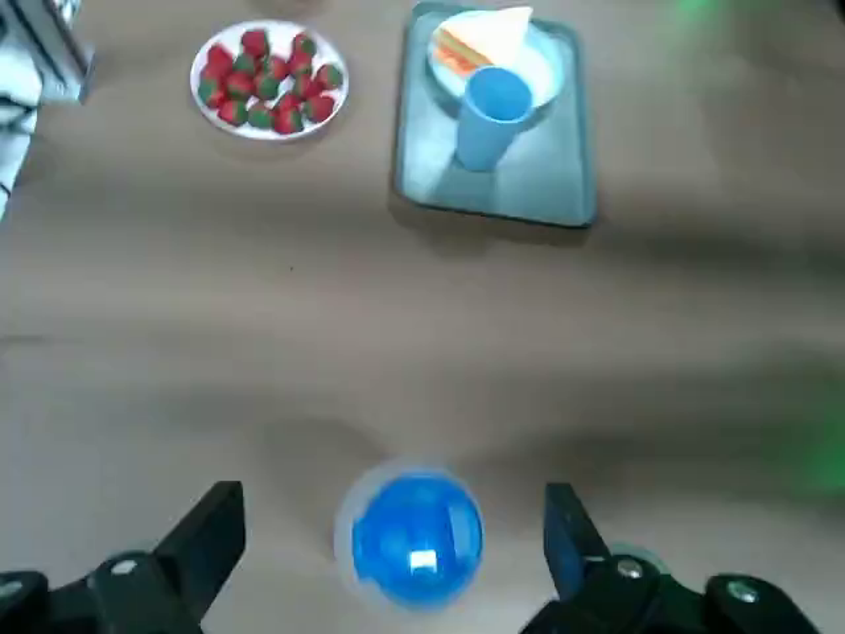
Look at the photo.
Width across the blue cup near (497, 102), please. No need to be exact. Maybe 7 cm.
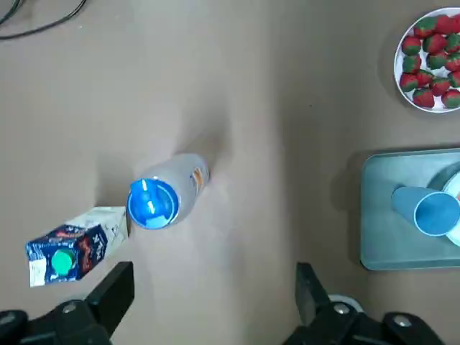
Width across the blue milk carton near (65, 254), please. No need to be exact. Maybe 10 cm.
